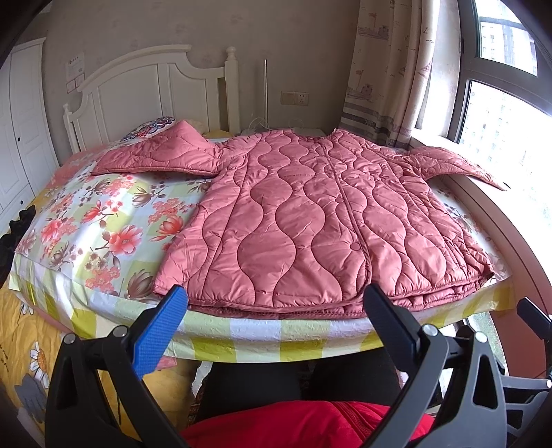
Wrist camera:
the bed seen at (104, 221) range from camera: 31.5 centimetres
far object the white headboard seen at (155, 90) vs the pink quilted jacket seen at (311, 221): The white headboard
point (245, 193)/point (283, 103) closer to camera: Point (245, 193)
